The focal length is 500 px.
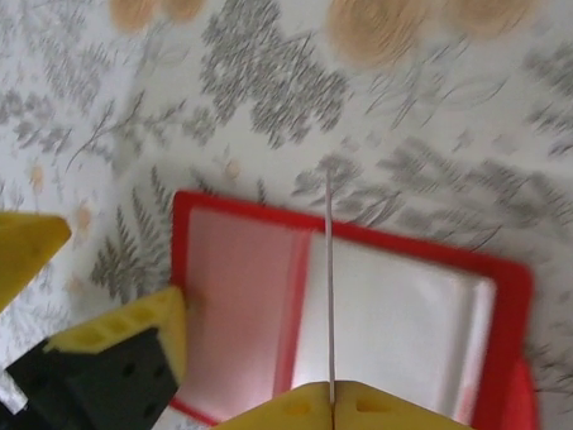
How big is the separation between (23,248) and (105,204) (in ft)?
0.155

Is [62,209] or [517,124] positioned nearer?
[517,124]

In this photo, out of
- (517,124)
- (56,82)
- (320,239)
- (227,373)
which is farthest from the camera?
(56,82)

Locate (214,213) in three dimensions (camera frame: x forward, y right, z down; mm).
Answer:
(220, -31, -1)

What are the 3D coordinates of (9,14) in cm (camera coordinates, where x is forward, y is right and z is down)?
(34.6, -18.6, -13.5)

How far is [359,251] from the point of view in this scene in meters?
0.188

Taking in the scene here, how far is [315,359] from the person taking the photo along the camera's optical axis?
0.202m

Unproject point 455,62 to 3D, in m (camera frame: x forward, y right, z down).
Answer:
(0.162, 0.057, -0.051)

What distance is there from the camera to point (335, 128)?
193 millimetres

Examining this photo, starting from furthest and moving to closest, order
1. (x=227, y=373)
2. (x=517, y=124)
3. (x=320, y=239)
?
(x=227, y=373) → (x=320, y=239) → (x=517, y=124)

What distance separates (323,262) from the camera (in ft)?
0.642

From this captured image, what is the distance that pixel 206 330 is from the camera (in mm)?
234

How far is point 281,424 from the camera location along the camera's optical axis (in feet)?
0.243

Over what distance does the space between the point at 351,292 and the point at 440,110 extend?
0.076m

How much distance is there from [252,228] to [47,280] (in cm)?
19.3

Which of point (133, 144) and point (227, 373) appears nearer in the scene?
point (227, 373)

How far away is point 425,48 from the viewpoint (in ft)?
0.553

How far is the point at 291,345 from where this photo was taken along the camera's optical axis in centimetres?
20.7

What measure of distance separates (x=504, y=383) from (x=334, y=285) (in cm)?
7.1

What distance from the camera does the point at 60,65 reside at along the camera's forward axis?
312 mm

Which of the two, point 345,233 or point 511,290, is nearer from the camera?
point 511,290

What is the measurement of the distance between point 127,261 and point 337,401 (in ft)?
0.730

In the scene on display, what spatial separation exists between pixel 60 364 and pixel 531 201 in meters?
0.167
